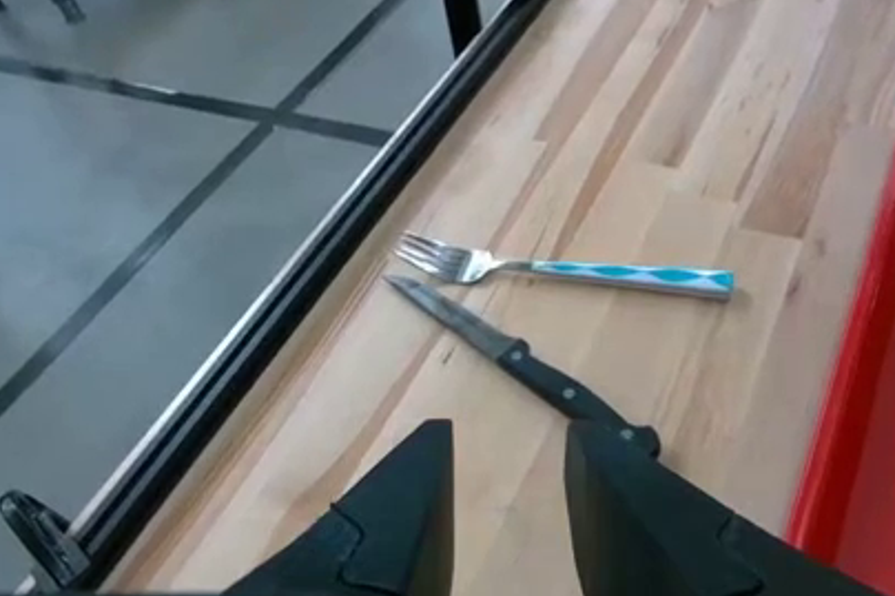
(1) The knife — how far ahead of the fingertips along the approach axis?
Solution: Approximately 26.5 cm
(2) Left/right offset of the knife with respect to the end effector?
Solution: Right by 4.2 cm
